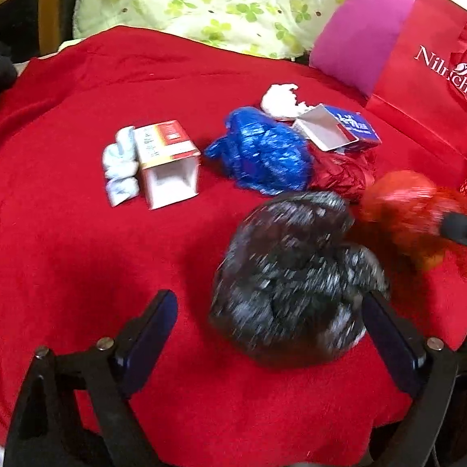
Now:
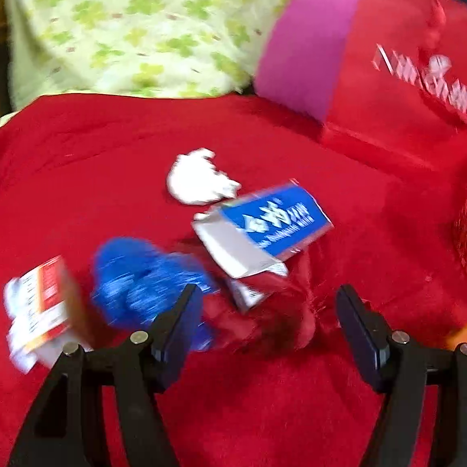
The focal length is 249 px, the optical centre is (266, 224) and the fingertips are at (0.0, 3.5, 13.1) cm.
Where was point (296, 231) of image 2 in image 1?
[363, 133]
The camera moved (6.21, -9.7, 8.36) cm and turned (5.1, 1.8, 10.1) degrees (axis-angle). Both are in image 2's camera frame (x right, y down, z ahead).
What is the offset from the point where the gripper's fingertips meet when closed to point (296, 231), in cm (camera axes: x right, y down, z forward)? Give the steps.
Same point in image 1: (363, 133)
Lens distortion: too large to triangulate
Depth ≈ 17.0 cm
Right of the camera = (x − centre x) × depth ÷ focal length = (296 − 266) × 17.0 ÷ 249 = 2.0 cm
Down from the camera = (y − centre y) × depth ÷ focal length = (231 − 224) × 17.0 ÷ 249 = 0.5 cm
From the fingertips = (right, down, depth) − fingertips = (2.0, 0.5, 17.0) − (0.0, 3.5, 13.1) = (2.0, -3.0, 3.9) cm
Between the fingers? no
